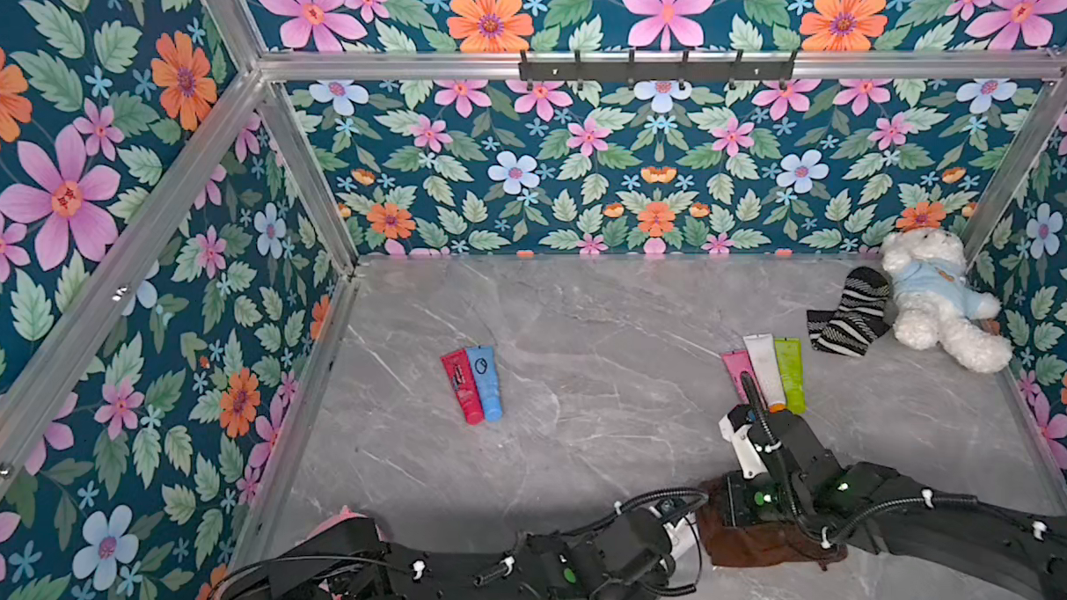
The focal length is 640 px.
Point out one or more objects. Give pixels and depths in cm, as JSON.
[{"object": "white teddy bear", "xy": [937, 305], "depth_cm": 104.6}, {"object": "striped black white sock", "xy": [866, 310], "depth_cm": 111.8}]
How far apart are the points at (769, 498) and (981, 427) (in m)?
0.46
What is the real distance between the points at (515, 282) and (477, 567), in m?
0.70
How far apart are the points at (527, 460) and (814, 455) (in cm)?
45.1
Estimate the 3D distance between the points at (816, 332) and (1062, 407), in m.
0.38
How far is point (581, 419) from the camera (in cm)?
100.9
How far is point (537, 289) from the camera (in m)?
1.17
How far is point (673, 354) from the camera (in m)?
1.09
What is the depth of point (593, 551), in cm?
66.4
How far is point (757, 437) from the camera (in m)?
0.69
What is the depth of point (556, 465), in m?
0.96
